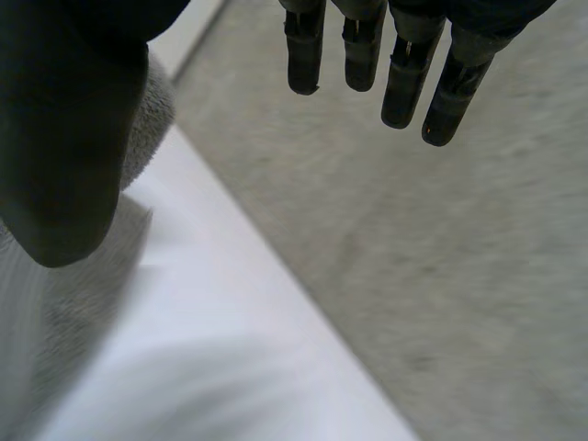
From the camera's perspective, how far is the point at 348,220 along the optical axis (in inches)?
22.45

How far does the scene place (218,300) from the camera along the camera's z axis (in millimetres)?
453

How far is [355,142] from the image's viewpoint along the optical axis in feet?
1.91

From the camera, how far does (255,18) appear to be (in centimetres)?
74.7

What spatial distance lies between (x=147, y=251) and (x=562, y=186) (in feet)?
1.67

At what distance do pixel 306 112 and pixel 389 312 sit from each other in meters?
0.36

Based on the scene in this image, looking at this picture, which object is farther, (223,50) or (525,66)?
(223,50)

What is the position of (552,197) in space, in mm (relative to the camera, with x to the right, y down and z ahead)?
(315, -24, 431)

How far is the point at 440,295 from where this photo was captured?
1.582ft

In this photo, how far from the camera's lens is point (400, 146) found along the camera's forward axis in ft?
1.78

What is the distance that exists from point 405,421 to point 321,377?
0.460 ft

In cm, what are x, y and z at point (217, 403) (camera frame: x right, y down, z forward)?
(-6.9, 17.6, 33.9)

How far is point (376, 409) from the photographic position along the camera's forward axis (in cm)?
46.6

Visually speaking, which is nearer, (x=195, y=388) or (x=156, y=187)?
(x=195, y=388)

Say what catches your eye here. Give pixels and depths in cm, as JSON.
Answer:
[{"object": "wall", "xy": [441, 277], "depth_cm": 48.5}]

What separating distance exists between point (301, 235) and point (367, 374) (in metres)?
0.23

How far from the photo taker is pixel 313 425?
1.251 ft
